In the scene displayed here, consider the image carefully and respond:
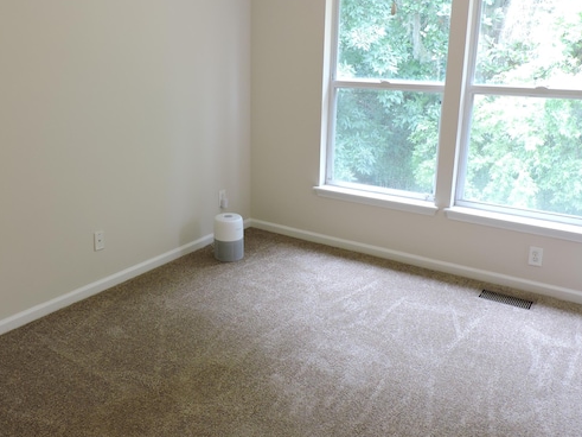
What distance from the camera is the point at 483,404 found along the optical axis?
236cm

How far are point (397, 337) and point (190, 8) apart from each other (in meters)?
2.43

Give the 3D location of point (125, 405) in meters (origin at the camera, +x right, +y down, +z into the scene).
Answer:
(-0.69, 0.78, 2.23)

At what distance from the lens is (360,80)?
378cm

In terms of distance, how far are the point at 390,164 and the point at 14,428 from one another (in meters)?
2.80

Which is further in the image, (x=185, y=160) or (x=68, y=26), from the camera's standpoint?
(x=185, y=160)

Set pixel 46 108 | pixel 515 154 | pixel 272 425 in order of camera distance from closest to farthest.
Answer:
pixel 272 425 < pixel 46 108 < pixel 515 154

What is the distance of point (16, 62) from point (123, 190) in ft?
3.28

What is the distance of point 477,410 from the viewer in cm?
232

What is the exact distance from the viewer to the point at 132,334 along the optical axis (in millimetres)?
2771

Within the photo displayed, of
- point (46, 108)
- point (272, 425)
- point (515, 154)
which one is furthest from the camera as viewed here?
point (515, 154)

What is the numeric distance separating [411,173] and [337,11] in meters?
1.27

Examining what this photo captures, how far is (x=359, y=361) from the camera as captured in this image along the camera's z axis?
2625 mm

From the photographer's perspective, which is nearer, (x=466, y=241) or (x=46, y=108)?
(x=46, y=108)

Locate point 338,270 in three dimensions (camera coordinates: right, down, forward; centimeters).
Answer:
(32, 35, 368)

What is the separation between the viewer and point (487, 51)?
333 cm

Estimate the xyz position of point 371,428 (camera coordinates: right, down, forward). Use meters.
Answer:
(0.32, 0.83, 2.18)

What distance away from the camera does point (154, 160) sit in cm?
343

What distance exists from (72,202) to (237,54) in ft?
5.80

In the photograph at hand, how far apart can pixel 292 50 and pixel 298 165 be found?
87cm

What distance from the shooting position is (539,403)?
2.39 meters

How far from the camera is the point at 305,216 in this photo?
422cm

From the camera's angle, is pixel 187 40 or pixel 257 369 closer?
pixel 257 369
